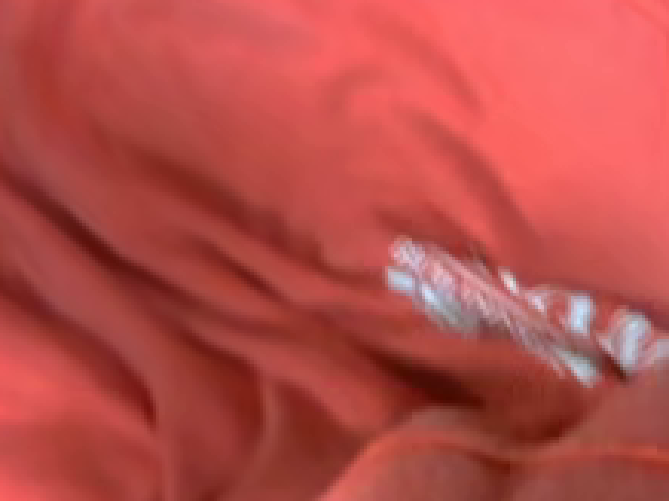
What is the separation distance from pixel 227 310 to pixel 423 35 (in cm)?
11.5

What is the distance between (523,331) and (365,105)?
0.093 meters

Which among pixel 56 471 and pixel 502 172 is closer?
pixel 502 172

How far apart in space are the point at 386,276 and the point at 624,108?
9.7 centimetres

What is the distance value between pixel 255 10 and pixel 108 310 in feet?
0.377

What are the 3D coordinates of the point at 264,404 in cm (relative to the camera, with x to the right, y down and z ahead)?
(-2.2, 5.2, 34.6)

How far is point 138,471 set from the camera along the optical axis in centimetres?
36.2

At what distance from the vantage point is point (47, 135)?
14.65 inches

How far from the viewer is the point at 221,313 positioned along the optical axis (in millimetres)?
352

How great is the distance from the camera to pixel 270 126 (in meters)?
0.349

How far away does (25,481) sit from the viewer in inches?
14.72

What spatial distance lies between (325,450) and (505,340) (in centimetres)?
7.1

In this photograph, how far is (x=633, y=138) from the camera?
0.308 meters

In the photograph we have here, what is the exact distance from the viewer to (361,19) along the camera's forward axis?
1.099 ft

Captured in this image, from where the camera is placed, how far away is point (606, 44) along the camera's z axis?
12.14 inches

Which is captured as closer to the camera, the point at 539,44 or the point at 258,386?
the point at 539,44

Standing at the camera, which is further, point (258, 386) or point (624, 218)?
point (258, 386)

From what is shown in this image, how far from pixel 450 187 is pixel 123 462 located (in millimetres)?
151

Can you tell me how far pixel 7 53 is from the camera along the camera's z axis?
1.249ft

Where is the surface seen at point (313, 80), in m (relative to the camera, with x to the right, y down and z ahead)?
(-0.006, -0.057, 0.341)

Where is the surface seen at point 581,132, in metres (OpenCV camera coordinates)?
(0.081, -0.038, 0.314)
